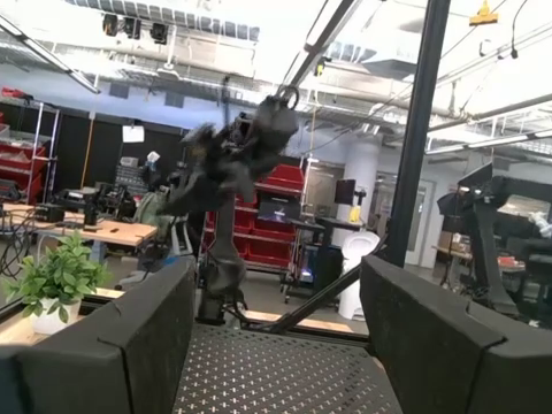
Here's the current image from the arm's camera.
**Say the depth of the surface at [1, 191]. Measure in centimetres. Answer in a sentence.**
The surface at [1, 191] lies at roughly 210 cm from the camera.

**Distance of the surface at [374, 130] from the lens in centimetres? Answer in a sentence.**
The depth at the surface at [374, 130] is 514 cm.

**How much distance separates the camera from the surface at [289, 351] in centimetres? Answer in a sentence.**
The surface at [289, 351] sits 40 cm from the camera.

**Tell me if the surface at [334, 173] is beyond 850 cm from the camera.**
nope

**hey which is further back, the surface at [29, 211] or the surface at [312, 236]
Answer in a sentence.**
From the camera's viewpoint, the farther of the surface at [29, 211] and the surface at [312, 236] is the surface at [312, 236].

